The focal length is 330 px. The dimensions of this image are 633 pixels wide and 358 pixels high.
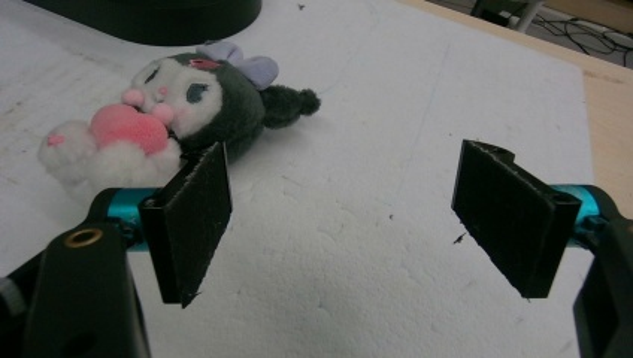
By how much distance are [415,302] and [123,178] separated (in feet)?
0.46

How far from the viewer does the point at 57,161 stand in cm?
12.5

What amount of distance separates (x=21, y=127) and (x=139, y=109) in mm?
97

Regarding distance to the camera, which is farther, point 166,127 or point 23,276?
point 166,127

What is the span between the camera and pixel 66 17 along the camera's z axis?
0.835ft

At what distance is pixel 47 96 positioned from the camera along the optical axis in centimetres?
20.5

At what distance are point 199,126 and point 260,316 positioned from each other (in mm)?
91

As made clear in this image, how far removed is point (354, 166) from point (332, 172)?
0.01m

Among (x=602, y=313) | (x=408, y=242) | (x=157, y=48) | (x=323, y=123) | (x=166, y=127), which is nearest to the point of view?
(x=602, y=313)

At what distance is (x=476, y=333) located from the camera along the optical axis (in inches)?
5.90

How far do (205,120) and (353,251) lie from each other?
0.318 feet

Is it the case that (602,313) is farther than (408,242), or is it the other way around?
(408,242)

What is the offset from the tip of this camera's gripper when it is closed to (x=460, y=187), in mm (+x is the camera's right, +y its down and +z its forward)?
(39, -4, -5)

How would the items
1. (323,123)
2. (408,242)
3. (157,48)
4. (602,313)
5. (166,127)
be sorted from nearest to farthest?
(602,313) < (166,127) < (408,242) < (323,123) < (157,48)

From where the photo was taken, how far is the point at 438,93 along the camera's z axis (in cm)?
25.7

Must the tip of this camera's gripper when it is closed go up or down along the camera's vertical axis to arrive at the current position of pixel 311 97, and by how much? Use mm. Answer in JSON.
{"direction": "up", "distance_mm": 54}

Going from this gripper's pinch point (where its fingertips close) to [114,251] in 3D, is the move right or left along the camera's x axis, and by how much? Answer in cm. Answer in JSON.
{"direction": "left", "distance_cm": 4.8}

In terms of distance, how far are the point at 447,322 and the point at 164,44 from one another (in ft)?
0.87

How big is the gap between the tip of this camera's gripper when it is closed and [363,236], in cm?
6.7

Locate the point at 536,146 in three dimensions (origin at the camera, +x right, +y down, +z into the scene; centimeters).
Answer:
(16.0, -2.3, 23.3)

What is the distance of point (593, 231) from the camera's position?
0.250ft

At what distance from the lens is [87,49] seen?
0.775 feet

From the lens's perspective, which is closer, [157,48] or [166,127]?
[166,127]

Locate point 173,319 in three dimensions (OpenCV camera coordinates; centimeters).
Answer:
(-6.1, 6.1, 13.8)

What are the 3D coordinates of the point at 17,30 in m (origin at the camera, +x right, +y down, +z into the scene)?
(-0.221, -0.110, 0.239)

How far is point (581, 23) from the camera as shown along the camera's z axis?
1840mm

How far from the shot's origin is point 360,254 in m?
0.17
